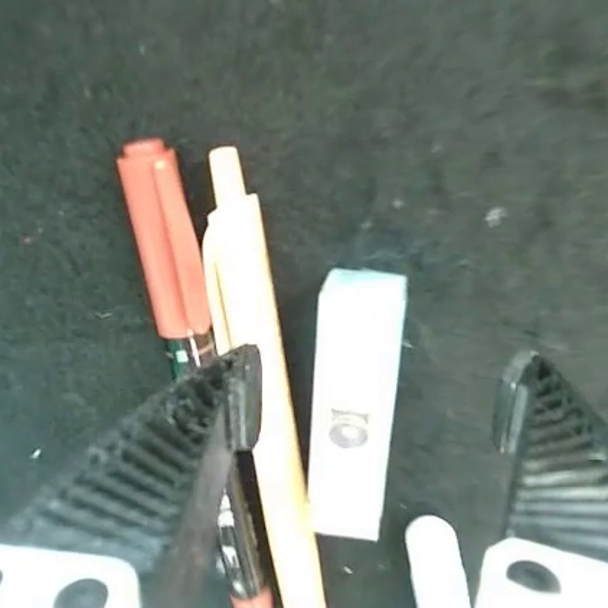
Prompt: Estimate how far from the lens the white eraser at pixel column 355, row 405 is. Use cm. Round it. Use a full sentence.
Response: The z-distance from the camera to the white eraser at pixel column 355, row 405 is 15 centimeters.

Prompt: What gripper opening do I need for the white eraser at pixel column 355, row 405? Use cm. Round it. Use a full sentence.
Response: A grasp on the white eraser at pixel column 355, row 405 requires a jaw opening of about 2 centimeters.

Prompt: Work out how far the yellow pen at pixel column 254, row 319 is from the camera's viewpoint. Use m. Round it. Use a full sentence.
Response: The range from the camera to the yellow pen at pixel column 254, row 319 is 0.14 meters.

